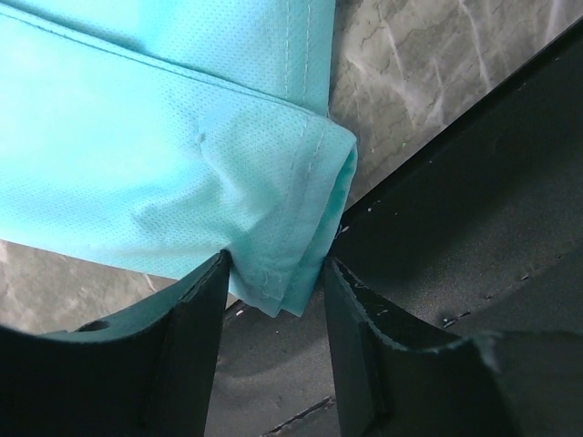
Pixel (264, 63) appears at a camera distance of 0.12 meters.
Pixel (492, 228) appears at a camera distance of 0.14 meters.
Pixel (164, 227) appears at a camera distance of 0.15 meters.
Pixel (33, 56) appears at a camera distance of 0.13 meters.
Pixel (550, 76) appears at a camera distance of 0.12 meters.
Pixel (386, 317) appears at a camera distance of 0.08 meters.
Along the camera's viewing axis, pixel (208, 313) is 0.11 meters out.
